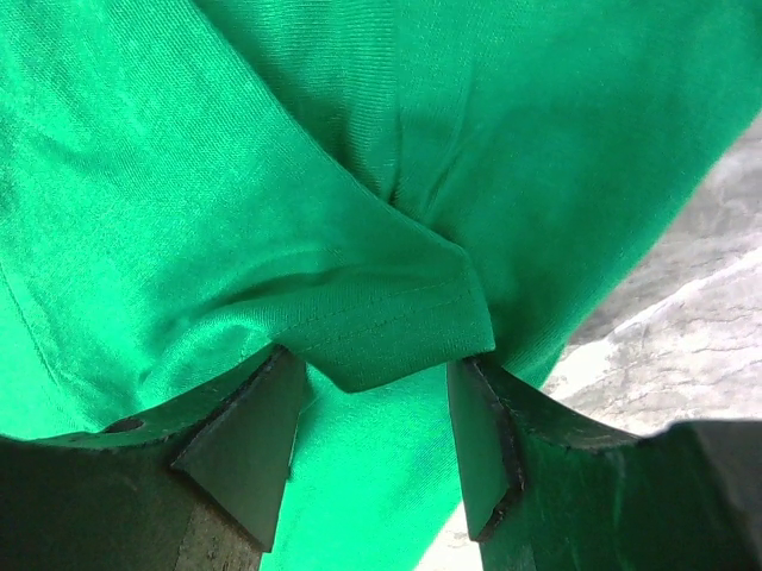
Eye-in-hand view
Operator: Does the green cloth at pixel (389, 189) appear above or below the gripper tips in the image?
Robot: above
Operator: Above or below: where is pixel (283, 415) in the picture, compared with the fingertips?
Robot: below
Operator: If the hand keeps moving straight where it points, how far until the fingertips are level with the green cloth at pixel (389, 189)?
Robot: 0.015 meters
